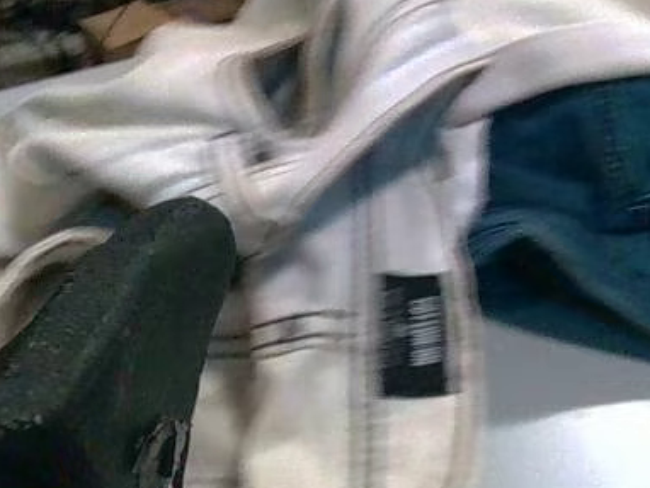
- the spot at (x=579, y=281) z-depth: 10.9 inches.
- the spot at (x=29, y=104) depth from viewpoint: 12.2 inches.
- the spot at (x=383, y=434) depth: 7.9 inches.
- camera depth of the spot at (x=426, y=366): 8.3 inches.
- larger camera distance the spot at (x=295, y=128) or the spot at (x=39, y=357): The spot at (x=295, y=128).
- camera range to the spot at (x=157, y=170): 9.3 inches.
